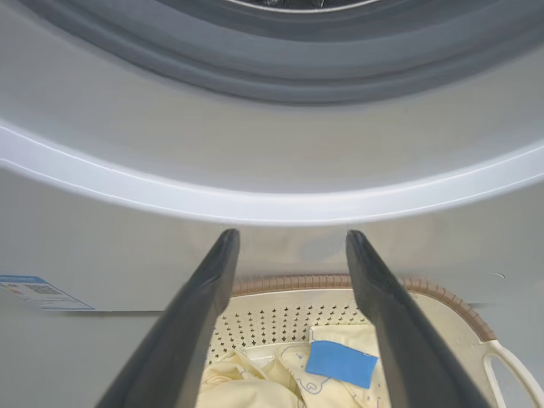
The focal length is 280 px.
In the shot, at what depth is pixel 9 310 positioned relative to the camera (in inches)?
14.23

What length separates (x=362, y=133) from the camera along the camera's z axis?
14.4 centimetres

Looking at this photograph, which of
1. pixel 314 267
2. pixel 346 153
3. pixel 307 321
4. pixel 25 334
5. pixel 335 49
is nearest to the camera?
pixel 335 49

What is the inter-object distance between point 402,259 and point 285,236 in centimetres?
10.2

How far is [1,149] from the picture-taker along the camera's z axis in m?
0.142

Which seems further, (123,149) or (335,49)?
(123,149)

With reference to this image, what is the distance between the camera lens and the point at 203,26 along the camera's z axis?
0.369ft

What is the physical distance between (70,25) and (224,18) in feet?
0.194

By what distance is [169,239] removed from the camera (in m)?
0.204

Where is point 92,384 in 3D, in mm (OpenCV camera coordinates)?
(-197, 198, 314)

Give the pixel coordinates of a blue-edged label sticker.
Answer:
(33, 292)

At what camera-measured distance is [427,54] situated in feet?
0.355

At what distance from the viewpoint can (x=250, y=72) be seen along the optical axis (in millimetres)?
121

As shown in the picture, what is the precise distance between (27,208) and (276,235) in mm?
158

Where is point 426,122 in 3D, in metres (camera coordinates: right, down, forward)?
(0.079, -0.041, 0.135)

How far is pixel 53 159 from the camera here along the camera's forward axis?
15.4 cm

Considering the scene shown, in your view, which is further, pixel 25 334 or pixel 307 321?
pixel 25 334

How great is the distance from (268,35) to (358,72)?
43 mm
